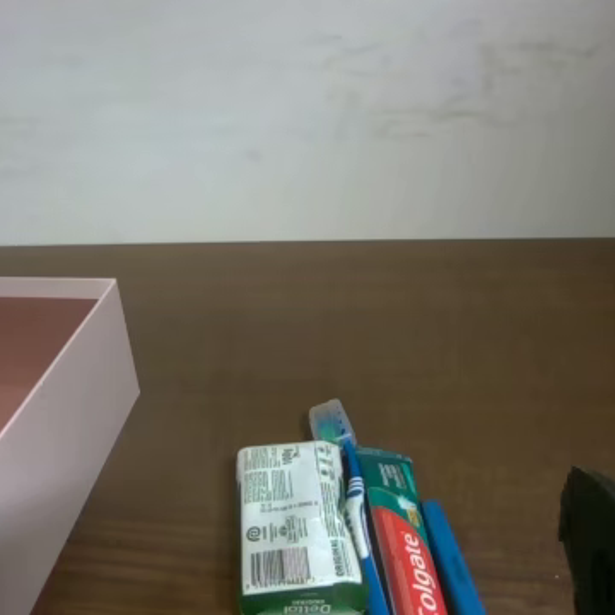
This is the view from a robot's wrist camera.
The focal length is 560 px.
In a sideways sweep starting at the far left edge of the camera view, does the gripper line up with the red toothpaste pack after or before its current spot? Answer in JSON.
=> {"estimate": "after"}
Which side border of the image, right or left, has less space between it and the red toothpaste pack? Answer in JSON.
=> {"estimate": "right"}
